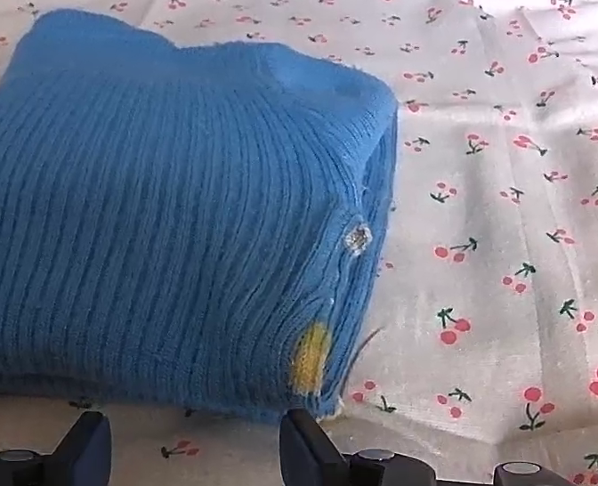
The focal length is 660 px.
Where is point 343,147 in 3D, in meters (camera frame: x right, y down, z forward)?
(0.017, -0.036, 0.251)

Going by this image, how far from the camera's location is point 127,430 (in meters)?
0.201

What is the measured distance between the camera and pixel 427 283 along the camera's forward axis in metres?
0.261

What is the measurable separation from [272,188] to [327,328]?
0.197 ft

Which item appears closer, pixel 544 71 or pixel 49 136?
pixel 49 136

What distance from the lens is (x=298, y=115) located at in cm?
25.9

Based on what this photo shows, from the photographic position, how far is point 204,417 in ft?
0.675

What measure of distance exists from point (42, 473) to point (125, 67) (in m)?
0.246

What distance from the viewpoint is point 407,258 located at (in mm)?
269

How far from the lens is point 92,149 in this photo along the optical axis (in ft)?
0.781

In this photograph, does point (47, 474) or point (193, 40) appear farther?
point (193, 40)

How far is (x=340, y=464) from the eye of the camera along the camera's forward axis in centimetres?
9.7

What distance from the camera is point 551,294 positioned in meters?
0.240

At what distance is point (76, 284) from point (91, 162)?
0.184 feet

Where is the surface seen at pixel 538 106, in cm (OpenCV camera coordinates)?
(13.4, -7.5, 34.7)

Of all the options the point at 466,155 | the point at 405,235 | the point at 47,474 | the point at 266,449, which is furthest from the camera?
the point at 466,155

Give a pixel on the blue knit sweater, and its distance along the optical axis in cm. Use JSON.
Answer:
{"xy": [147, 230], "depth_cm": 20.8}

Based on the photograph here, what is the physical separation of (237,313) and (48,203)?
80 mm
